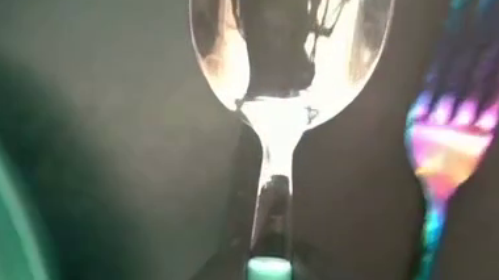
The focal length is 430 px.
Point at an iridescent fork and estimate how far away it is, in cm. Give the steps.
Pixel: (487, 33)
Edges: (415, 102), (492, 135)
Size in the image = √((492 − 415)² + (135 − 102)²) = 84 px
True size ≈ 2.2 cm
Distance = focal length × true size ÷ size in the image = 430 × 2.2 ÷ 84 = 11.3 cm
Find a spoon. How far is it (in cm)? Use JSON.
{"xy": [289, 13], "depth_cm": 9.4}
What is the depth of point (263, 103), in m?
0.100
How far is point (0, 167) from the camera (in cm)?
11.4
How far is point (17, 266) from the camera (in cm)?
13.8
